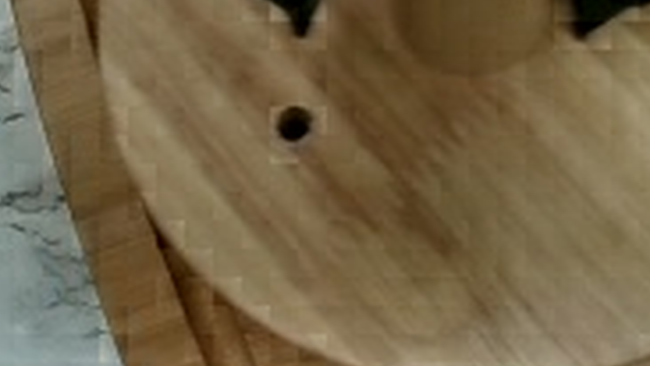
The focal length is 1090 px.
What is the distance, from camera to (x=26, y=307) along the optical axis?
9.54 inches

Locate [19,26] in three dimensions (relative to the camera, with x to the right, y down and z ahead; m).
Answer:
(-0.067, -0.034, 0.236)

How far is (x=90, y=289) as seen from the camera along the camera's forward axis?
0.242 metres

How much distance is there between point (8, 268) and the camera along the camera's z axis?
0.244m

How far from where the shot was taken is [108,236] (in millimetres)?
226

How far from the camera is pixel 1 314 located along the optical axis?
0.242 metres

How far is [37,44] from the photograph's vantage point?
0.235 meters

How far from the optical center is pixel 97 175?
0.228 metres

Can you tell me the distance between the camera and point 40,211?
0.808 ft

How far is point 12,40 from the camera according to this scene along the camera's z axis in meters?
0.255
